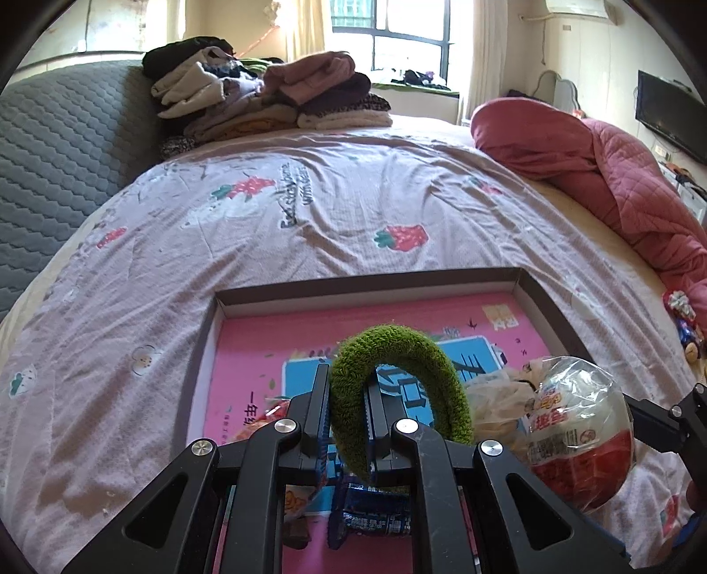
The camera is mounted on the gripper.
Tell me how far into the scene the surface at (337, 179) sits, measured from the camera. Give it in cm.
Looks like 44.2 centimeters.
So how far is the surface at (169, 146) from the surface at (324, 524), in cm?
I'd say 127.6 centimeters.
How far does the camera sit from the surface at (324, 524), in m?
That's 0.116 meters.
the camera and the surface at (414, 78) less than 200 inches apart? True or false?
true
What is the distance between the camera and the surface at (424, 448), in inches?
Looks like 2.7 inches.
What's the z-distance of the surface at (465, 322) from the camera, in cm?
Close to 22.6 centimeters.
